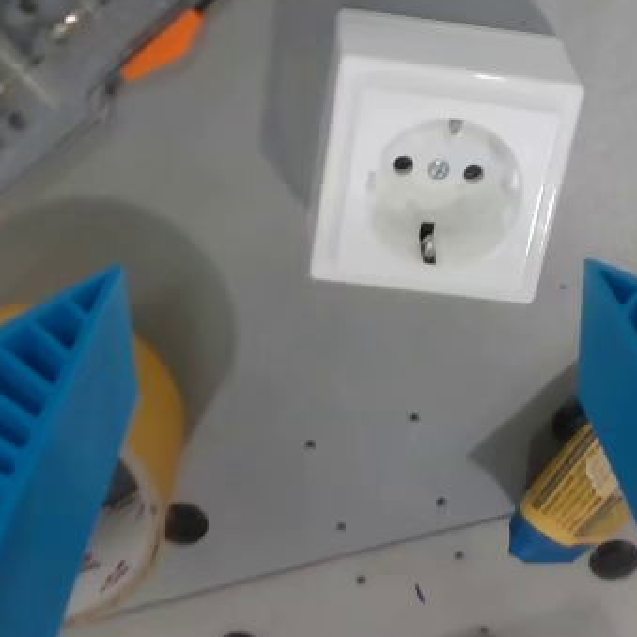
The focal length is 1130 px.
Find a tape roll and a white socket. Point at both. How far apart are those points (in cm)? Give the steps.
Tape roll: at (130, 528), depth ≈ 36.2 cm
White socket: at (451, 115), depth ≈ 27.9 cm
Offset in the image plane ≈ 15.2 cm
Depth offset = 36.2 - 27.9 = 8.3 cm
Total distance = √(offset in the image plane² + depth offset²) = √(15.2² + 8.3²) = 17.3 cm
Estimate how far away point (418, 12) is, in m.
0.316
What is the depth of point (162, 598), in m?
0.410
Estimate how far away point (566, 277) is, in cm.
35.5
